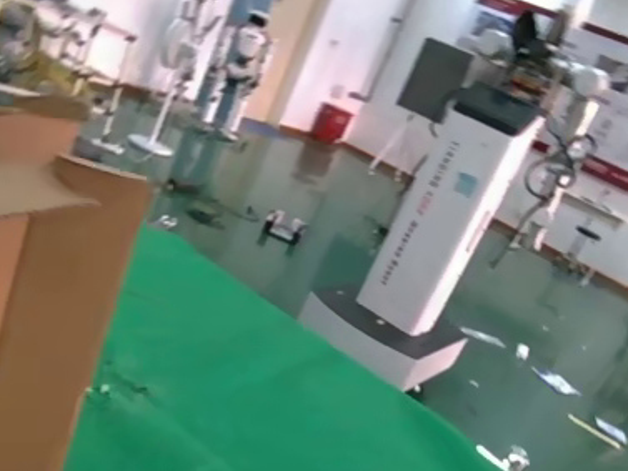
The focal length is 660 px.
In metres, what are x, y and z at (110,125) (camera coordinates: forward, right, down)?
(4.880, -1.504, -0.809)

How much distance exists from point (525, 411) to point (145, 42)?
4.058 meters

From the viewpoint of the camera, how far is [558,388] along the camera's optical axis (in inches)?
136.79

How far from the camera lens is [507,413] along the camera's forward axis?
9.386 feet

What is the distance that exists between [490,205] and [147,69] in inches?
150.22

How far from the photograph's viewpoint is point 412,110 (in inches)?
275.71

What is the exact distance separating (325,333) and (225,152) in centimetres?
342.9

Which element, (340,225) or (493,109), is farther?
(340,225)

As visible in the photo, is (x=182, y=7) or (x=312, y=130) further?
(x=312, y=130)

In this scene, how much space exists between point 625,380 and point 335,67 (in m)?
4.397

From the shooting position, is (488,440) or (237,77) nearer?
(488,440)

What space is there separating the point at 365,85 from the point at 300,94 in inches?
39.66

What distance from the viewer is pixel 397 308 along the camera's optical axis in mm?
2536

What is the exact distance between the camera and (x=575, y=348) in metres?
4.380

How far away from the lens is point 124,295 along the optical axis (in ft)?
2.500

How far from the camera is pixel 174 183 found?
13.715ft

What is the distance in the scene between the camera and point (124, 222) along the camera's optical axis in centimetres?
31.6

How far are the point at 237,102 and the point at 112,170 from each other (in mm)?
5896

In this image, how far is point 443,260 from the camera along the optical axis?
7.979 ft

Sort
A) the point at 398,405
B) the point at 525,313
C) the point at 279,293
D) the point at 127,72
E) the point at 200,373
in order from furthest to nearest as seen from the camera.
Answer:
1. the point at 127,72
2. the point at 525,313
3. the point at 279,293
4. the point at 398,405
5. the point at 200,373

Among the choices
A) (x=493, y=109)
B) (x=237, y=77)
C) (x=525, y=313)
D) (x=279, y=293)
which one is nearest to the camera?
(x=493, y=109)

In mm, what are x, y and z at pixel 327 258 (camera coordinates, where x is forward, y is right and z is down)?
(3932, 79, 143)

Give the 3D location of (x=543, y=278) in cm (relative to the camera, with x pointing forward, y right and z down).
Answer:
(605.5, 213.4, 40.5)
